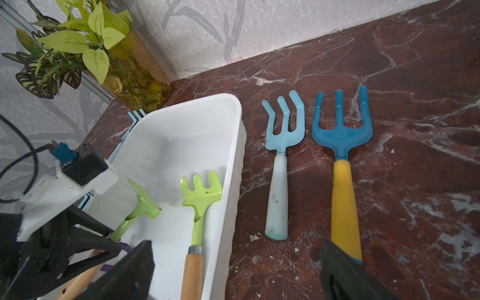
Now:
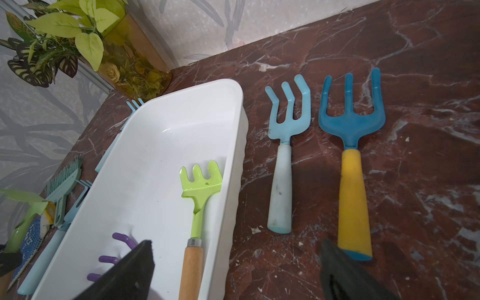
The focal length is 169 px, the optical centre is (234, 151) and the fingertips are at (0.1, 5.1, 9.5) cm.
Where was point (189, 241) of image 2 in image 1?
[189, 248]
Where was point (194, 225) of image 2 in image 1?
[195, 233]
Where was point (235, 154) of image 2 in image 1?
[234, 165]
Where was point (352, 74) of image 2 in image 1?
[341, 90]
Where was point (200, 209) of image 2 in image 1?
[200, 217]
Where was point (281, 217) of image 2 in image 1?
[278, 224]
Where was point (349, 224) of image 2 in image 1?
[341, 230]
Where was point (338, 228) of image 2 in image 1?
[331, 234]
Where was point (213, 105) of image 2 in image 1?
[213, 117]
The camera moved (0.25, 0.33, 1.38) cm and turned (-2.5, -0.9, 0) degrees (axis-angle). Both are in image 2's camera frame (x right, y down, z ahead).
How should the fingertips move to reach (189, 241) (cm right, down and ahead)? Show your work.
Match in image 1: (189, 248)
Lens distortion: small
Corrected for the turn = (189, 248) rotated by (2.5, 0.9, 0) degrees = (193, 238)
Parallax in x = 193 - 189 = 4 px, too small to triangulate
Depth ~ 21.5 cm
Right of the camera ~ -5.8 cm
Down from the camera ~ 10.7 cm
Offset = (right, down, depth) - fingertips = (-5.8, 10.7, 21.5) - (0.1, 5.1, 9.5) = (-5.9, 5.6, 12.0) cm
Would closing now pinch that exact spot? no
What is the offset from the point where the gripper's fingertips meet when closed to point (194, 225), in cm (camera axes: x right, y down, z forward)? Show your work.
Match in image 1: (195, 233)
Lens distortion: small
Corrected for the turn = (195, 233) rotated by (2.5, 0.9, 0) degrees = (199, 224)
Parallax in x = 199 - 194 = 5 px, too small to triangulate
Depth ~ 22.5 cm
Right of the camera ~ -5.3 cm
Down from the camera ~ 9.3 cm
Offset = (right, down, depth) - fingertips = (-5.3, 9.3, 22.5) - (0.1, 5.1, 9.5) = (-5.4, 4.2, 13.0) cm
Would closing now pinch that exact spot? no
